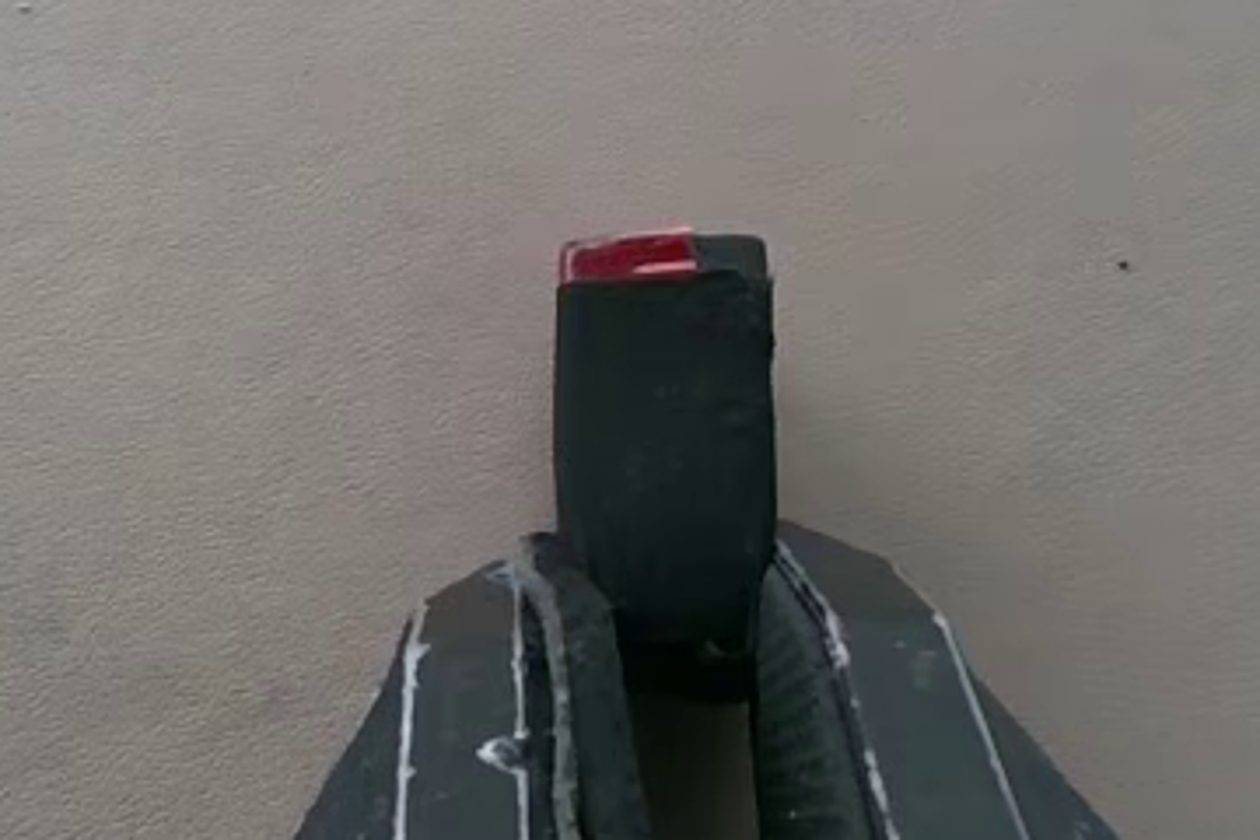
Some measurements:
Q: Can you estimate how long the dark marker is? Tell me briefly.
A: Probably 3.2 centimeters.
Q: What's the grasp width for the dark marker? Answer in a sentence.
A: That'd be about 1.5 centimeters.
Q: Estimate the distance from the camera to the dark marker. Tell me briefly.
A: 9.4 centimeters or so.
